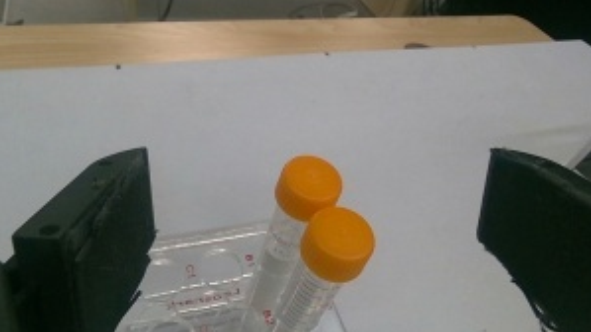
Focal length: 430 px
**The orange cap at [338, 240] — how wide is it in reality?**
2.0cm

